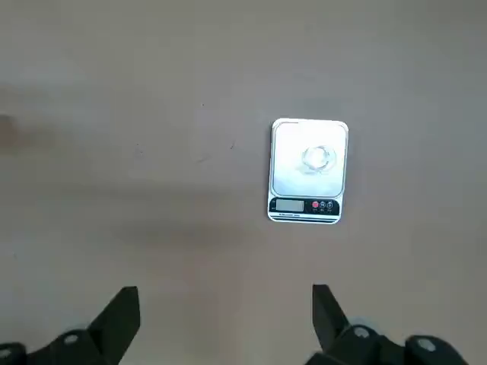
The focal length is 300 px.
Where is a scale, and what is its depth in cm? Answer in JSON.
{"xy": [308, 147], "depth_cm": 56.3}
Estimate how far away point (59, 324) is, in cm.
64.4
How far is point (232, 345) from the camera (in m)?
0.643
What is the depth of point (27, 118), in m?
0.594
